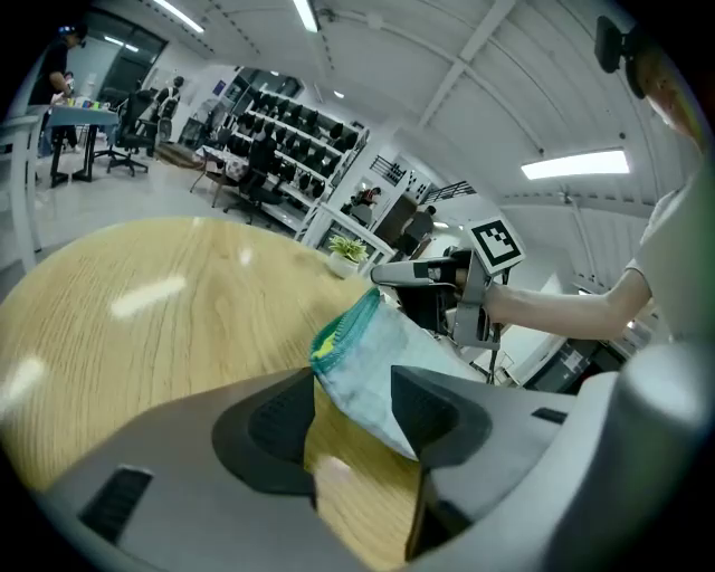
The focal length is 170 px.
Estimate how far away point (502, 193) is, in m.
2.425
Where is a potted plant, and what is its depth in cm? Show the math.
Location: (346, 257)
Opposite edges: (329, 256), (366, 256)
Apparent size = 366 - 329 = 37 px
Real size ~ 7.4 cm
Depth = focal length * real size / apparent size = 170 * 7.4 / 37 = 34.0 cm
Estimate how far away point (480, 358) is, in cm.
260.9
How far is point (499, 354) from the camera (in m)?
2.585
